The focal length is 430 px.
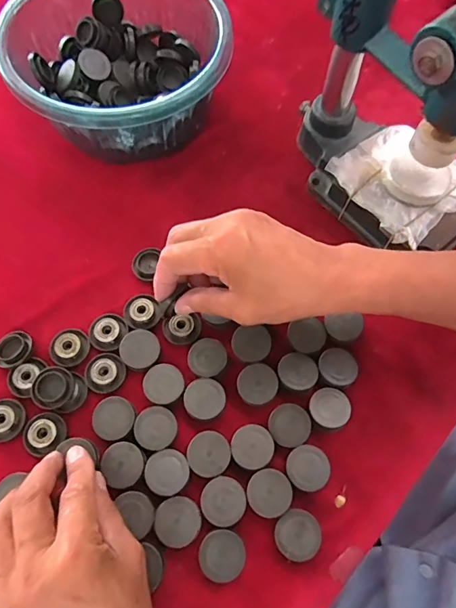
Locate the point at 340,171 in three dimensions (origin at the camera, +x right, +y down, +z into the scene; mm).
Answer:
(103, -121, 391)

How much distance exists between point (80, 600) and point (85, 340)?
0.647 feet

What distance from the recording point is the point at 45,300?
390 mm

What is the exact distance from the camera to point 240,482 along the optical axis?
320 millimetres

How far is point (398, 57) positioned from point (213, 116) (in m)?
0.203

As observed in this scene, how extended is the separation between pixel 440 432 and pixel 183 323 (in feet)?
0.780

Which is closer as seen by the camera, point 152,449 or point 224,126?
point 152,449

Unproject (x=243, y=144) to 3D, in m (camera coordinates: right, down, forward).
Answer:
(0.017, -0.171, 0.461)

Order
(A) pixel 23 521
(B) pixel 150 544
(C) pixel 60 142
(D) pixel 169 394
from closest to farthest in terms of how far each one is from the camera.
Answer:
(A) pixel 23 521 → (B) pixel 150 544 → (D) pixel 169 394 → (C) pixel 60 142

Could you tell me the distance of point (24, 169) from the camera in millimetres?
448

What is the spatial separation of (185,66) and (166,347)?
0.313m

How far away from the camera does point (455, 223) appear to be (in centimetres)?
39.0

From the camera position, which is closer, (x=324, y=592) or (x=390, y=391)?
(x=324, y=592)

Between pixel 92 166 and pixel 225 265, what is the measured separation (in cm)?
24.1

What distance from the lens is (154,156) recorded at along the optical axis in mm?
433

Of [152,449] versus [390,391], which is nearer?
[152,449]

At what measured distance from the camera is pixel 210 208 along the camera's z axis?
16.57 inches

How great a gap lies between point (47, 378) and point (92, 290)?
0.088 meters

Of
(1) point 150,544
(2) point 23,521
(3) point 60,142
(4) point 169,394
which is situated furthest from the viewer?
(3) point 60,142

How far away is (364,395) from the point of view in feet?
1.185

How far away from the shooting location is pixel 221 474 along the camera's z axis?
1.051 ft

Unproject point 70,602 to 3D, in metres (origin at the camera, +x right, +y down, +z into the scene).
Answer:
(-0.086, 0.162, 0.233)

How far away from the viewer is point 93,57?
462 millimetres
